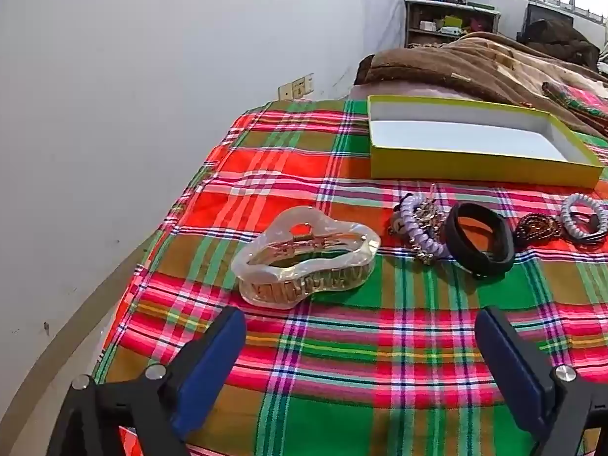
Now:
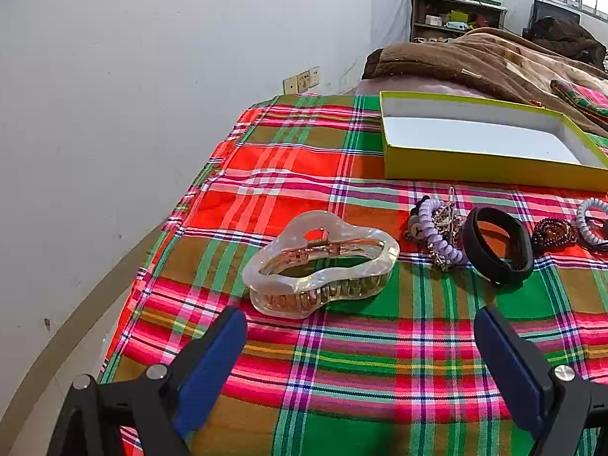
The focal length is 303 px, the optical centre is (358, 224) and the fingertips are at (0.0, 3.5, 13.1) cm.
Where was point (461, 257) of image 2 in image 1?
[442, 250]
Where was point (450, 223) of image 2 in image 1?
[431, 218]
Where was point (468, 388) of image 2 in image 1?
[448, 375]
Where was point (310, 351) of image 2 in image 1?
[295, 339]
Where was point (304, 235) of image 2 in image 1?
[290, 229]
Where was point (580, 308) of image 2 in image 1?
[563, 300]
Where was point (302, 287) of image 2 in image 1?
[286, 276]
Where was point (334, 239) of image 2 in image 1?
[318, 233]
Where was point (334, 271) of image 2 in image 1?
[316, 262]
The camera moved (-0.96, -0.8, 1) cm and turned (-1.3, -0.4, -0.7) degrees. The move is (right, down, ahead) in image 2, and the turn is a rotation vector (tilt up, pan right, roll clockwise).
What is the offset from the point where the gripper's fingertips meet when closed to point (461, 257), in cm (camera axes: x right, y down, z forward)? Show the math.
In image 1: (442, 250)
Lens distortion: too large to triangulate
Estimated depth ≈ 19.2 cm
Right of the camera ≈ 6.8 cm
Down from the camera ≈ 2.1 cm
From the fingertips = (right, down, depth) - fingertips = (6.8, 2.1, 19.2) - (0.0, 3.5, 13.1) = (6.8, -1.4, 6.1) cm
Would the fingertips close on that exact spot? no
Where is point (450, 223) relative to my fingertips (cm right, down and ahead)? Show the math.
In image 1: (431, 218)
Lens distortion: small
Corrected for the turn = (431, 218) rotated by (1.3, 0.4, 0.7) degrees = (433, 212)
Shift in x = 433 - 450 = -17 px
Pixels from centre = 433 - 358 = 75 px
Depth = (focal length × move right - pixels from centre × move ahead) / shift = (303 × (-0.96) - 75 × 1) / (-17) = (-290.88 - 75) / (-17) = -365.88 / (-17) = 21.5 cm
Right of the camera ≈ 6.7 cm
Down from the camera ≈ -0.1 cm
From the fingertips = (right, down, depth) - fingertips = (6.7, -0.1, 21.5) - (0.0, 3.5, 13.1) = (6.7, -3.6, 8.4) cm
Would the fingertips close on that exact spot? no
